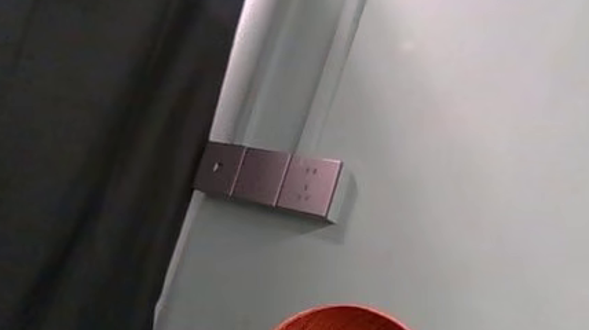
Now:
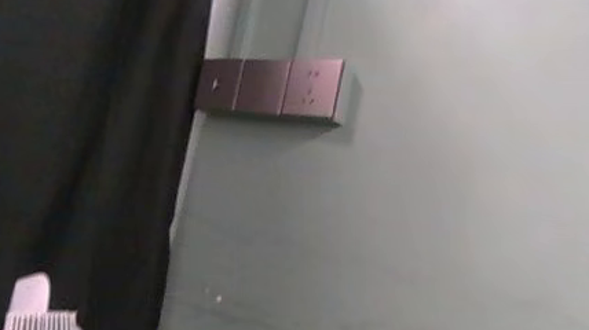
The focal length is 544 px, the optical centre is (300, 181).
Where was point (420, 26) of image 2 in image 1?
[418, 137]
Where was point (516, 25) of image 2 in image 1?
[511, 148]
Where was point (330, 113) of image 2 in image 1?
[325, 211]
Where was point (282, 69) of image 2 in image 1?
[282, 162]
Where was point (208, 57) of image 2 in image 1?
[212, 139]
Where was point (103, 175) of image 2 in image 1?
[95, 248]
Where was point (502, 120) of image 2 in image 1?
[492, 240]
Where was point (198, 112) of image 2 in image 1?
[197, 192]
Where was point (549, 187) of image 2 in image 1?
[533, 314]
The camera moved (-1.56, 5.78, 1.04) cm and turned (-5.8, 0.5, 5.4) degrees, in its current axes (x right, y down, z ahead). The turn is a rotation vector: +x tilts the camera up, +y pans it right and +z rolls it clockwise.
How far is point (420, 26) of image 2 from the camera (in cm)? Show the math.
In image 1: (418, 137)
Lens distortion: small
Corrected for the turn = (418, 137) rotated by (5.8, -0.5, -5.4) degrees = (407, 70)
Parallax in y = 70 − 26 = 44 px
Pixels from centre = 70 − 181 = -111 px
Depth = (focal length × move down − pixels from centre × move ahead) ÷ parallax = (544 × 5.78 − (-111) × 1.04) ÷ 44 = (3144.32 − (-115.44)) ÷ 44 = 3259.76 ÷ 44 = 74.1 cm
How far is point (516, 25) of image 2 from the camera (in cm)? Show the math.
In image 1: (511, 148)
Lens distortion: small
Corrected for the turn = (511, 148) rotated by (5.8, -0.5, -5.4) degrees = (502, 73)
Parallax in y = 73 − 25 = 48 px
Pixels from centre = 73 − 181 = -108 px
Depth = (focal length × move down − pixels from centre × move ahead) ÷ parallax = (544 × 5.78 − (-108) × 1.04) ÷ 48 = (3144.32 − (-112.32)) ÷ 48 = 3256.64 ÷ 48 = 67.8 cm
